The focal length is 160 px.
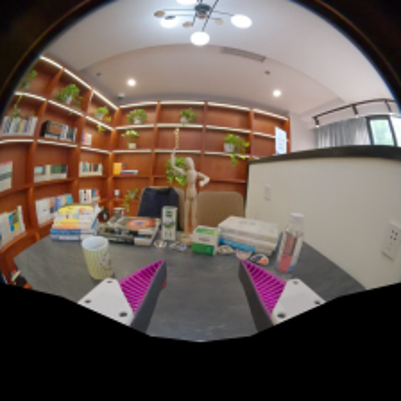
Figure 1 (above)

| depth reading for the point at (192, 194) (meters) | 0.58 |
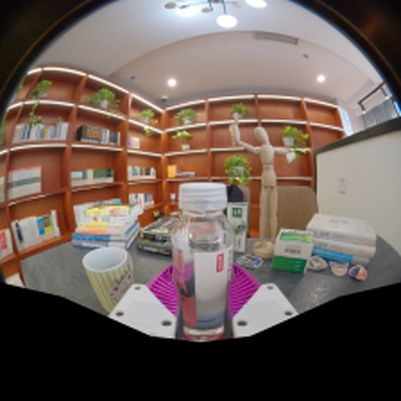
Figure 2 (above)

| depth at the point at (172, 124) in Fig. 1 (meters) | 2.25 |
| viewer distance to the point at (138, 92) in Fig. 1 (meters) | 2.00 |
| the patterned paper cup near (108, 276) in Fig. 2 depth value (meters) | 0.16 |
